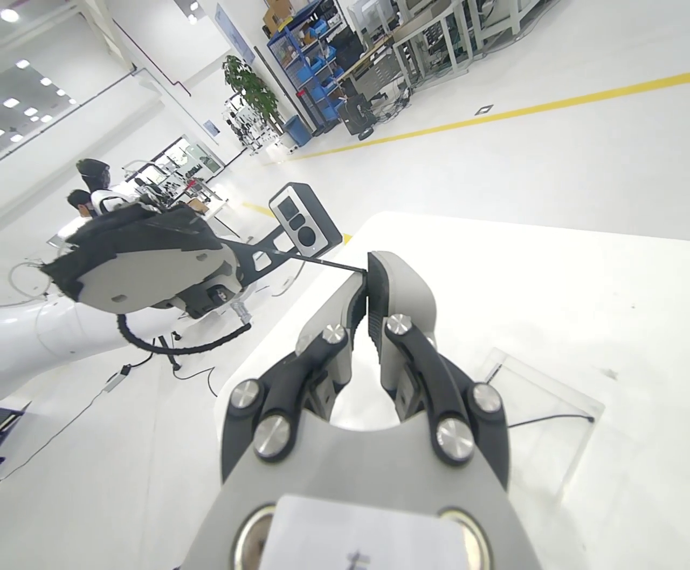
Input: Depth-wise, which is further back, the spot at x=616, y=129 or the spot at x=121, y=236?
Output: The spot at x=616, y=129.
Input: The spot at x=614, y=307 — depth? Round it.
Output: 0.3 m.
Input: What's the distance to the spot at x=436, y=184 from the camera position? Round it.
Output: 1.8 m.
